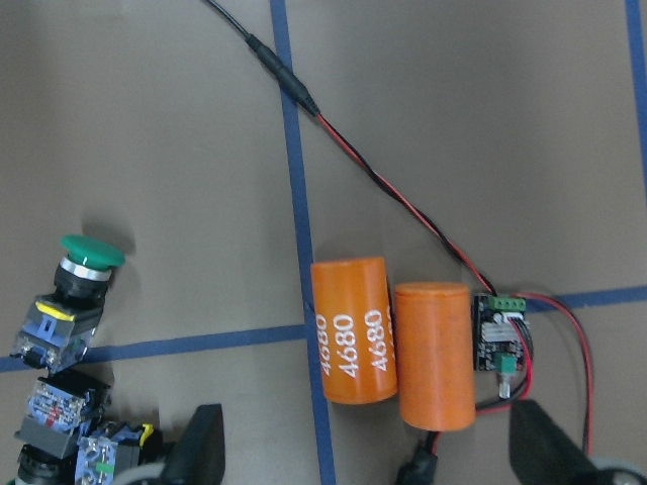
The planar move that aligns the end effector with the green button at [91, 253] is 154 millimetres left and 38 millimetres up.
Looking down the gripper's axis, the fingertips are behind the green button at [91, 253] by 124 millimetres.
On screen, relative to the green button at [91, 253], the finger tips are lower.
